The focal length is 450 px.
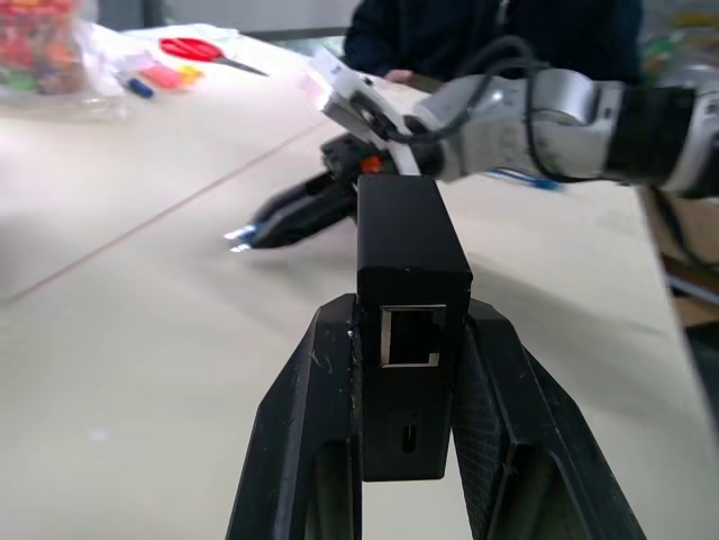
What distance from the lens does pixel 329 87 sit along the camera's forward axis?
0.240 metres

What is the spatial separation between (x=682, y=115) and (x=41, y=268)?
0.381m

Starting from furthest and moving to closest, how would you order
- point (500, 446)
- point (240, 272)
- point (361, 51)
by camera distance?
1. point (361, 51)
2. point (240, 272)
3. point (500, 446)

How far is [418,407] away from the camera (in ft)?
0.287

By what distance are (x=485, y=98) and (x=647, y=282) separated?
0.672 ft

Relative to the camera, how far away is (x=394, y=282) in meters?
0.077

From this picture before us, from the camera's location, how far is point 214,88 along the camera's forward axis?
54.4 cm

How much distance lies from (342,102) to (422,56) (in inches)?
28.86

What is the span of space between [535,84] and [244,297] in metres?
0.221

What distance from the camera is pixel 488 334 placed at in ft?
0.246

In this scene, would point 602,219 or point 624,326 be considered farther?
point 602,219

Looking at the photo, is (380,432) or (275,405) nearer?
(275,405)

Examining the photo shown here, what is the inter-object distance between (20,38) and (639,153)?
450 millimetres

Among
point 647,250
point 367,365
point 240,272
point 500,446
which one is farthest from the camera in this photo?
point 647,250

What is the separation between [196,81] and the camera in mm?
550

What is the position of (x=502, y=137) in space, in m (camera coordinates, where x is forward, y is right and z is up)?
(0.283, 0.091, 0.086)

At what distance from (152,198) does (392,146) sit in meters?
0.191

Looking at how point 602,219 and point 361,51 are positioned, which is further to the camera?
point 361,51

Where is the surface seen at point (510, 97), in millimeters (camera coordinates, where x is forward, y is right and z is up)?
(276, 94, 110)

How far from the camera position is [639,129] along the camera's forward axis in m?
0.253

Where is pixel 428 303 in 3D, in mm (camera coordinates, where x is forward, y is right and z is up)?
(78, 12, -5)

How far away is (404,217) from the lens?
0.095 meters

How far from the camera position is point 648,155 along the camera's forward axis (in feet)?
0.839
